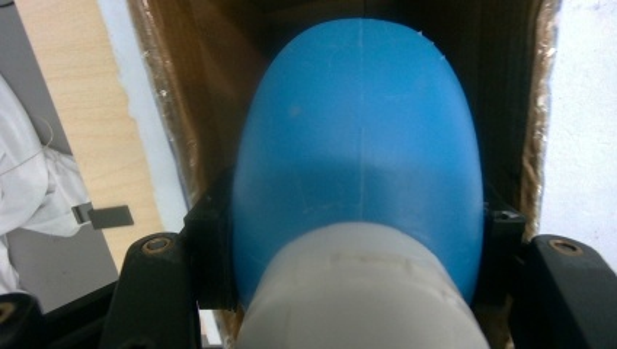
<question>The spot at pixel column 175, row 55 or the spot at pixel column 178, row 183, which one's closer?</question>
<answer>the spot at pixel column 175, row 55</answer>
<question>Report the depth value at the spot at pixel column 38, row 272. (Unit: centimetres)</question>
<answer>112.2 centimetres</answer>
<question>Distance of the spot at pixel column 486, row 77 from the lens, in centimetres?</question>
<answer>7.8 centimetres</answer>
